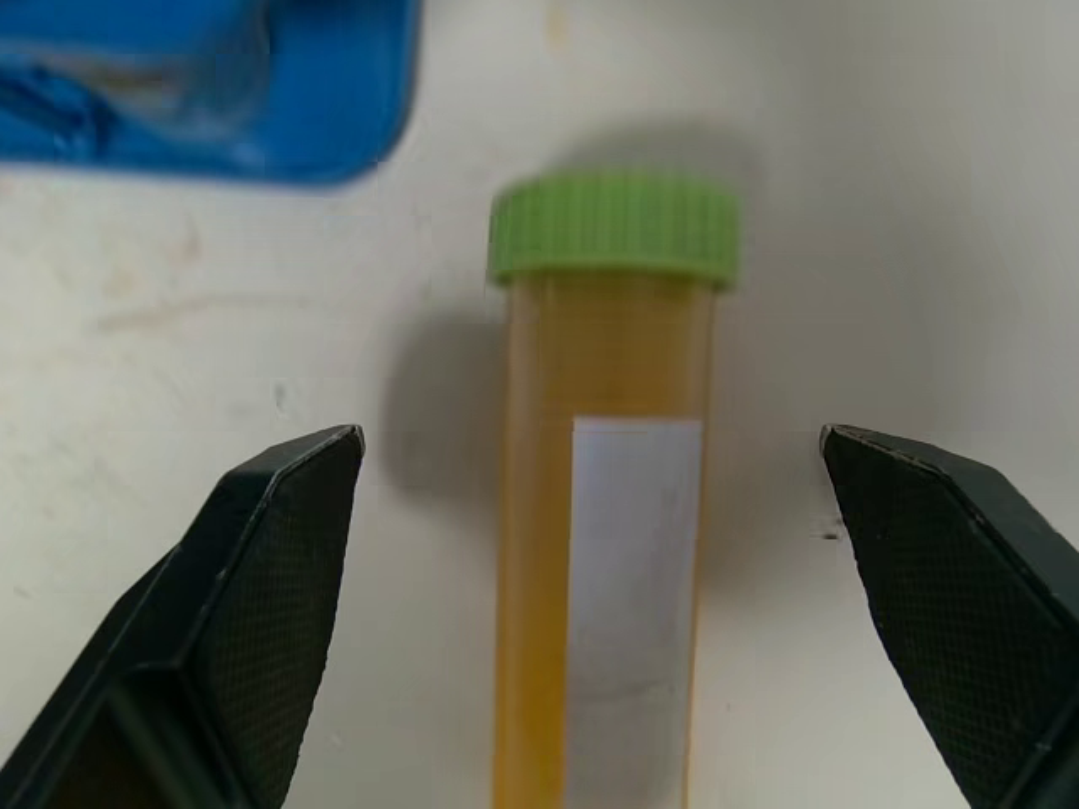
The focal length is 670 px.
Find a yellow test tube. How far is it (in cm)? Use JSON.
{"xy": [612, 260], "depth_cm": 8.2}
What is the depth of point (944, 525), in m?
0.072
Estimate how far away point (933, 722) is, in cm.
7.4
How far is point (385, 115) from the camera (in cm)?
10.9
